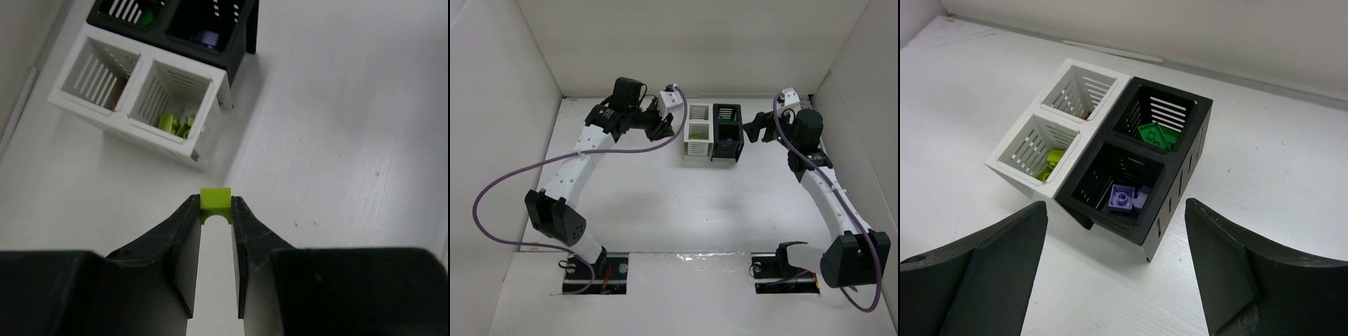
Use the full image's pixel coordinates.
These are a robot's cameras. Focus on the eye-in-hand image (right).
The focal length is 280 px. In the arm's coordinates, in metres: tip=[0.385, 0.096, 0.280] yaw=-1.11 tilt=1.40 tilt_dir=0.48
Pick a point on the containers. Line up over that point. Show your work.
Containers: at (1180, 175)
Going straight down, the gripper lands at: (1146, 279)
Offset right in the picture: about 0.049 m
Offset up in the picture: about 0.093 m
Picture right, in the arm's axes = (cos(yaw), sin(yaw)) = (cos(-1.11), sin(-1.11)) = (0.445, -0.896)
Picture up, in the arm's axes = (-sin(yaw), cos(yaw)) = (0.896, 0.445)
Move = offset right * picture right + offset up * picture up = 0.049 * (0.445, -0.896) + 0.093 * (0.896, 0.445) = (0.105, -0.003) m
Target = tip + move = (0.385, 0.096) + (0.105, -0.003) = (0.490, 0.093) m
Distance to move = sqrt(0.105^2 + (-0.003)^2) = 0.105 m
Lined up before moving (within 0.02 m)? 0.105 >= 0.02, so no
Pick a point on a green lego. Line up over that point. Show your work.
Green lego: at (1155, 134)
Going straight down, the gripper lands at: (1146, 279)
Offset right in the picture: about 0.026 m
Offset up in the picture: about 0.179 m
Picture right, in the arm's axes = (cos(yaw), sin(yaw)) = (cos(-1.11), sin(-1.11)) = (0.445, -0.896)
Picture up, in the arm's axes = (-sin(yaw), cos(yaw)) = (0.896, 0.445)
Move = offset right * picture right + offset up * picture up = 0.026 * (0.445, -0.896) + 0.179 * (0.896, 0.445) = (0.172, 0.056) m
Target = tip + move = (0.385, 0.096) + (0.172, 0.056) = (0.557, 0.152) m
Distance to move = sqrt(0.172^2 + 0.056^2) = 0.181 m
Lined up before moving (within 0.02 m)? 0.181 >= 0.02, so no
